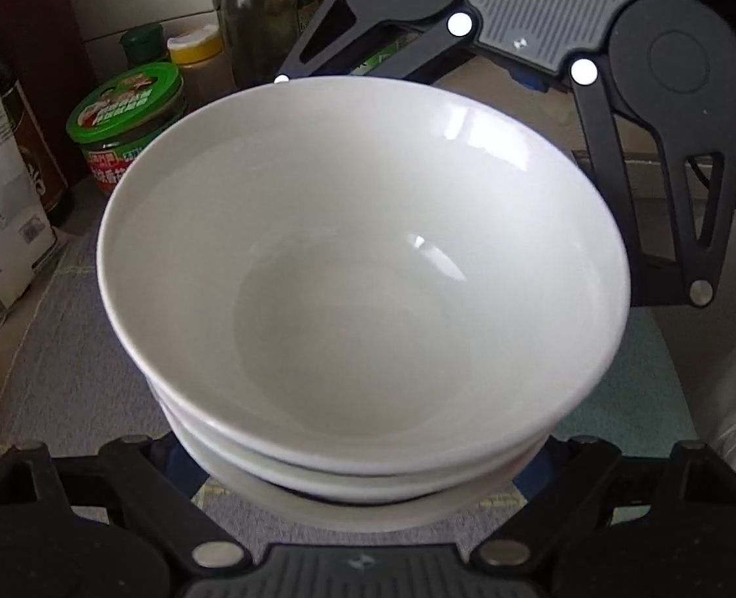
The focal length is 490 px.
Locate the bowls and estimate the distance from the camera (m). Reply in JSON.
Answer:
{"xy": [361, 276], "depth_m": 0.140}

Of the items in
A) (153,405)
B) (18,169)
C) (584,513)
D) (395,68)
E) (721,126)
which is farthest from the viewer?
(18,169)

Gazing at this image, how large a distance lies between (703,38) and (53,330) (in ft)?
1.201

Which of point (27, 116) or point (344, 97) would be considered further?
point (27, 116)

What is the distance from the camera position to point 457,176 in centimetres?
12.9

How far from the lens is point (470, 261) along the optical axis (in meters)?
0.135

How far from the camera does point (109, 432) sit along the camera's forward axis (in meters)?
0.233

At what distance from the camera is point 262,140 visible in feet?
0.404

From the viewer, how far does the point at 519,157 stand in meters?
0.117

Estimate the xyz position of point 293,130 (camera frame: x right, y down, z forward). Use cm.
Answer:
(-2.0, -4.6, 12.5)

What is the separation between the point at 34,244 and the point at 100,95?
0.460ft

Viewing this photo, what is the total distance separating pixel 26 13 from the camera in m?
0.277

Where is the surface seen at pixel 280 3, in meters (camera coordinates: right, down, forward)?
(-0.076, -0.258, 0.365)

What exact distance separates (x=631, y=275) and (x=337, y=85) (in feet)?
0.311

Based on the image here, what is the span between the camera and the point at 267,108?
120 mm

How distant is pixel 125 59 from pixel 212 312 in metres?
0.413

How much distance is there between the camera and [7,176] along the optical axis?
27.1 centimetres

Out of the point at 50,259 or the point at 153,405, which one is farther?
the point at 50,259
